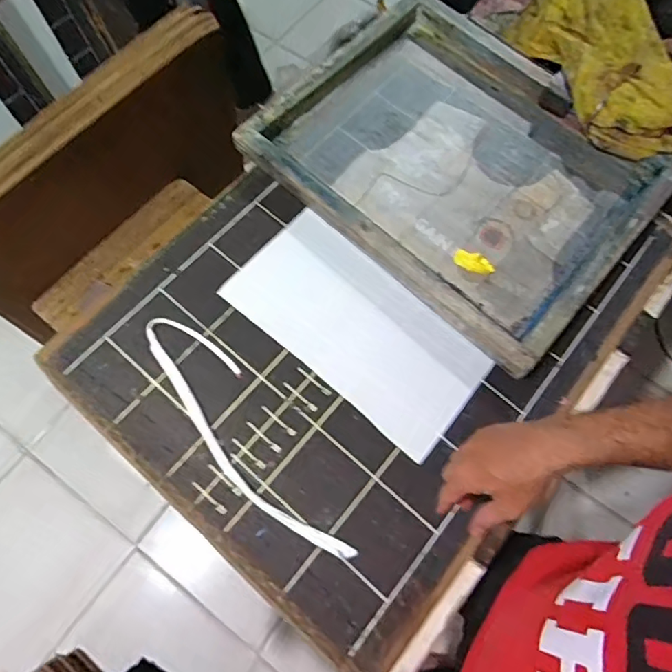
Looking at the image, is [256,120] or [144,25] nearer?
[256,120]

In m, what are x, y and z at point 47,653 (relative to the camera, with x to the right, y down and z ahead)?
(-0.677, 0.743, 1.215)

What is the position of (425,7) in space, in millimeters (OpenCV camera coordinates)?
(159, -586, 905)

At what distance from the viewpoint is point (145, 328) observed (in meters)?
0.710

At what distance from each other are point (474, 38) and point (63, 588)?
1517mm

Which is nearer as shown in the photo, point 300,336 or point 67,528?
point 300,336

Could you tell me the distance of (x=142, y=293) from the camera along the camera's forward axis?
0.726m

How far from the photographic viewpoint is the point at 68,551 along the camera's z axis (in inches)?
52.04

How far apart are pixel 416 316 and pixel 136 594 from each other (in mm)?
1060

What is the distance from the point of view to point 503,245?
79.7 centimetres

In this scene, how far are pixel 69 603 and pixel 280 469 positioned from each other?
970mm

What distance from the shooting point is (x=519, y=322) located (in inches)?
29.99

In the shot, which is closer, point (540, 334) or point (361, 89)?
point (540, 334)

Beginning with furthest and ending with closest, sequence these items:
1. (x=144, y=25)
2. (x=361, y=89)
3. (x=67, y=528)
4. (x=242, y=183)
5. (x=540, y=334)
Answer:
(x=67, y=528), (x=144, y=25), (x=361, y=89), (x=242, y=183), (x=540, y=334)

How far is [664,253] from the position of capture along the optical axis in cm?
81.8

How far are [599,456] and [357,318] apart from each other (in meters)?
0.380

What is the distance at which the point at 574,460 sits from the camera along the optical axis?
446 mm

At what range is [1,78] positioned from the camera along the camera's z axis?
49.94 inches

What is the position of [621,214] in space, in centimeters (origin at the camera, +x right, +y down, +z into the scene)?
(45.7, -19.6, 83.1)

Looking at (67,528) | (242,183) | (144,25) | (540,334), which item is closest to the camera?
(540,334)

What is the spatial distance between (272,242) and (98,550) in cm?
101.7

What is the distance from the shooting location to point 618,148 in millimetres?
836

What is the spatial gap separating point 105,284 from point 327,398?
52.2 cm
